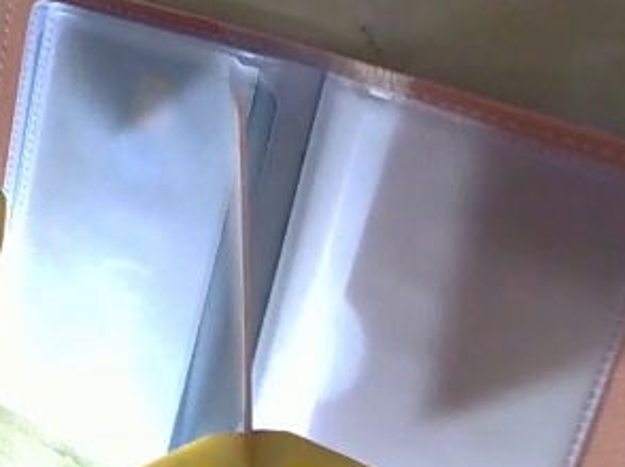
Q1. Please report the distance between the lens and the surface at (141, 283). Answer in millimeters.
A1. 170 millimeters

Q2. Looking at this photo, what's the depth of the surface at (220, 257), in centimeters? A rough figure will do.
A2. 16 centimeters

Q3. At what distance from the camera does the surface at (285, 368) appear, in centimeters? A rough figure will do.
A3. 16 centimeters

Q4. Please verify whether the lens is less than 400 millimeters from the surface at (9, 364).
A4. Yes

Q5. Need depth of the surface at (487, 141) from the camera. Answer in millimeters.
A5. 140 millimeters

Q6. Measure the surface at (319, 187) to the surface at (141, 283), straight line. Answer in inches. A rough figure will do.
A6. 2 inches

